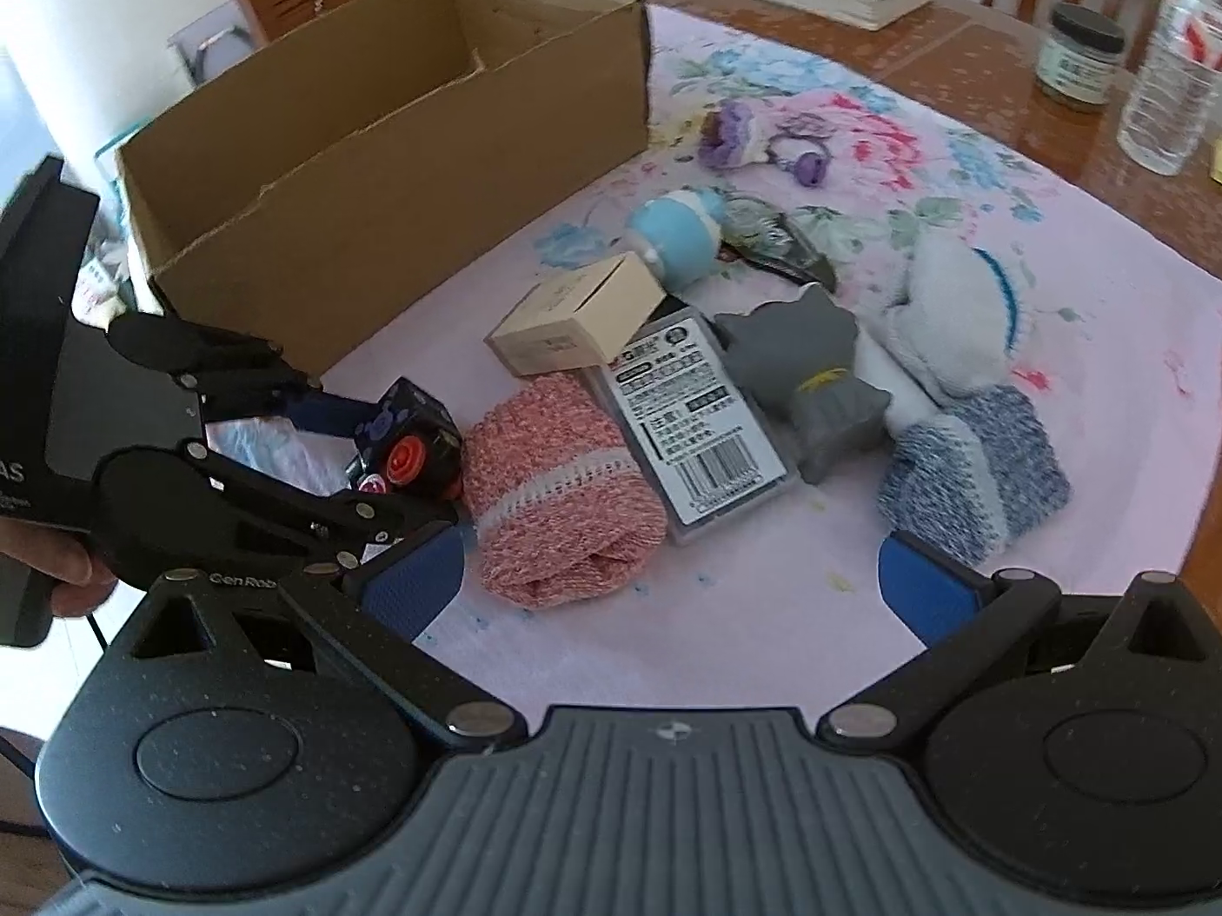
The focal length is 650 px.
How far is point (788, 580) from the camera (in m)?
0.230
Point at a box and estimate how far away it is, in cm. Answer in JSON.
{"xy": [364, 156], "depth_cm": 24.9}
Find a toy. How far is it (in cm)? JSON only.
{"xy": [789, 353], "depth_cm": 24.8}
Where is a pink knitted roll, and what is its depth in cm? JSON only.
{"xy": [567, 514], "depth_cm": 21.5}
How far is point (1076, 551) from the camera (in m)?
0.224
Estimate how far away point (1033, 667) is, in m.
0.076
